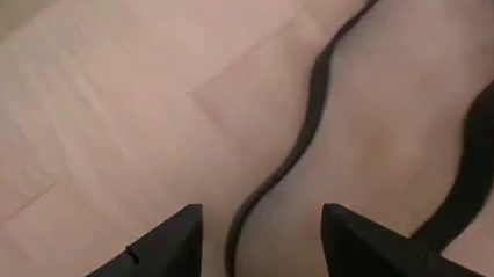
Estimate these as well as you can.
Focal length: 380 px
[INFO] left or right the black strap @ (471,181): right
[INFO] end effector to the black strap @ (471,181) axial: 0.013 m
